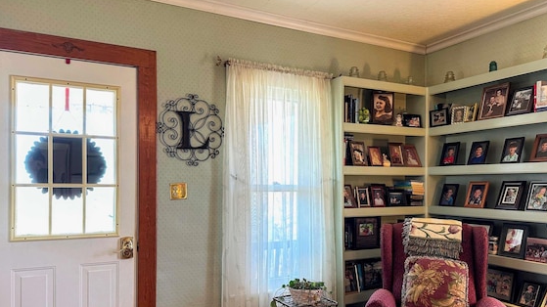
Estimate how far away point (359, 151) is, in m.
3.72
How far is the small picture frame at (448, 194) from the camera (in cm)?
385.2
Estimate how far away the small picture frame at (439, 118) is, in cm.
386.7
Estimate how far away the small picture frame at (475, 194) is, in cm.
358.4
